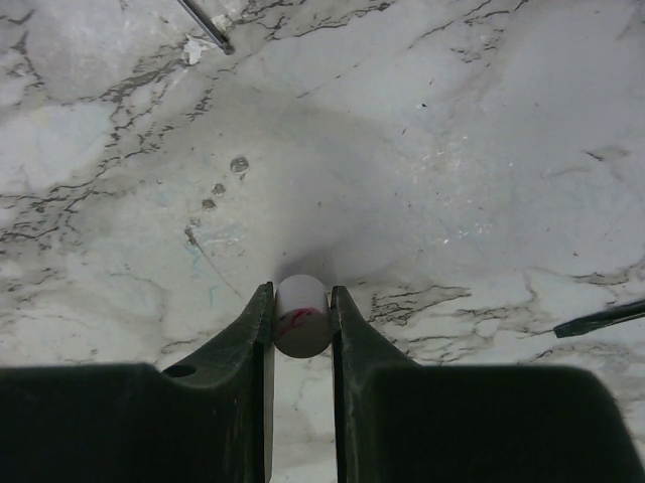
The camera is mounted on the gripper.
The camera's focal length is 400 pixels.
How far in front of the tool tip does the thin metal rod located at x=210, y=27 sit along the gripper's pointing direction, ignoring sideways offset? about 4.3 cm
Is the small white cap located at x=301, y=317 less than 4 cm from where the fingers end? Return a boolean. true
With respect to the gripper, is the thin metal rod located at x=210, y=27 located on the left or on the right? left
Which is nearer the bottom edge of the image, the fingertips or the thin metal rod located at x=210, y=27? the fingertips
